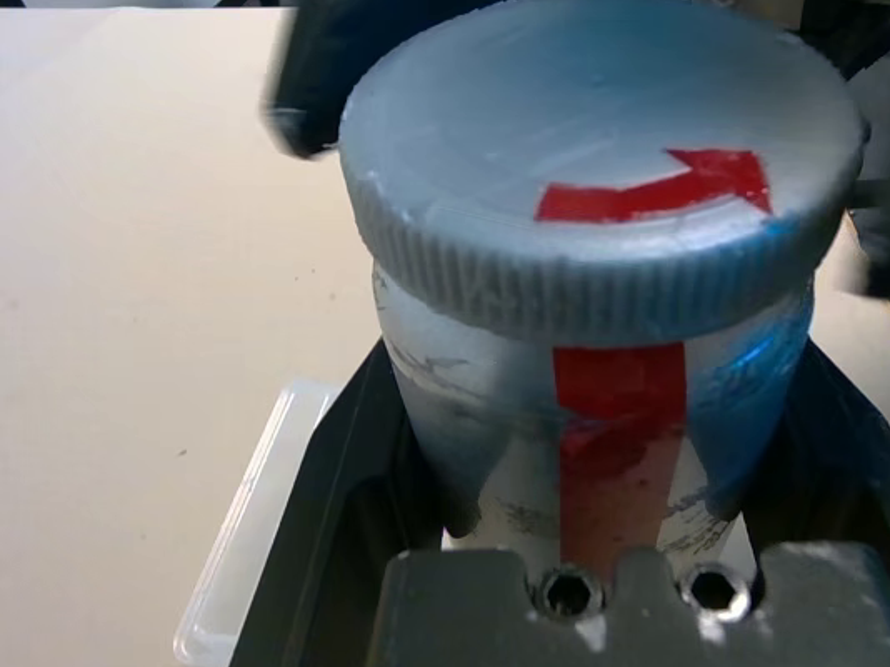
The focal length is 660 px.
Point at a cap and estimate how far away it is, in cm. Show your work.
Pixel: (584, 169)
Edges: (344, 169), (857, 169)
Apparent size = 857 - 344 = 513 px
True size ~ 4.9 cm
Depth = focal length * true size / apparent size = 660 * 4.9 / 513 = 6.3 cm
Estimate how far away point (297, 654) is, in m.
0.063
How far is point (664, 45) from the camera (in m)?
0.074
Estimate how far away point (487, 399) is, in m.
0.069
